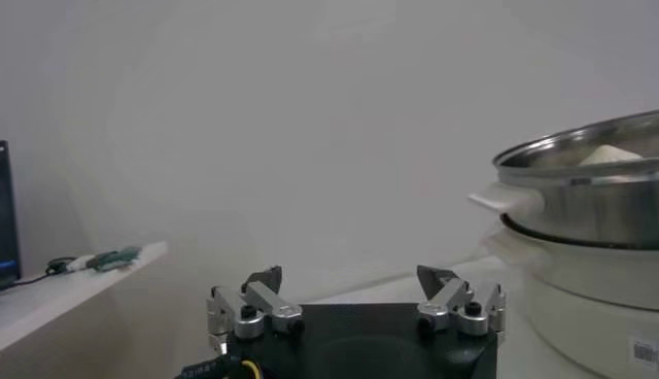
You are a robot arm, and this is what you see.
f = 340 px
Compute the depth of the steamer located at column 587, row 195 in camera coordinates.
28.2 cm

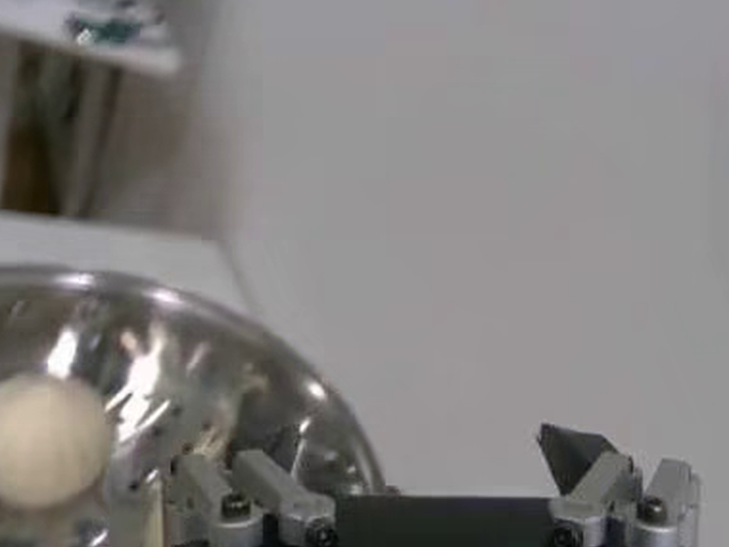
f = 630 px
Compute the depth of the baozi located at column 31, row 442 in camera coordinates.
32.6 cm

